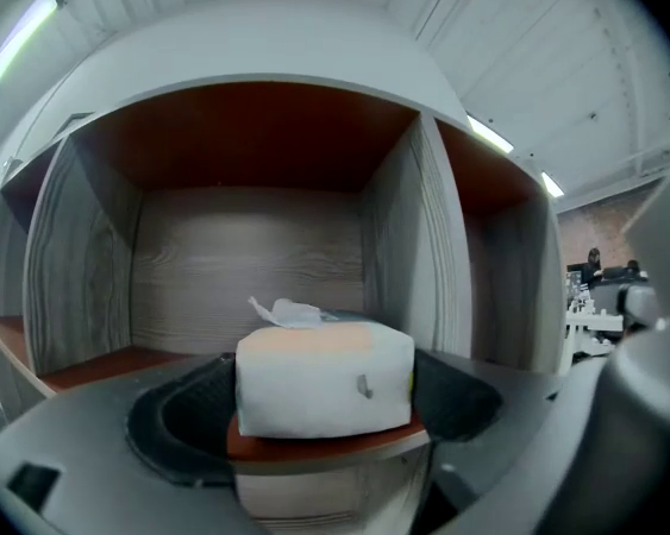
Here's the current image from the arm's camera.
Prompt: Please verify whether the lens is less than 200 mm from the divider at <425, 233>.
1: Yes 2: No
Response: 1

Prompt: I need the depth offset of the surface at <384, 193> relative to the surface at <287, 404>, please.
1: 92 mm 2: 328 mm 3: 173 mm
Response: 1

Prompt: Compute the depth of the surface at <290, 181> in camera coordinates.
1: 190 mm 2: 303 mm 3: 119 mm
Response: 1

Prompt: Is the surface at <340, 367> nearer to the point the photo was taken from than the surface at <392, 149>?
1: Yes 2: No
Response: 1

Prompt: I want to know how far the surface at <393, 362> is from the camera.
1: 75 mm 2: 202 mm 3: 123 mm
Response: 1

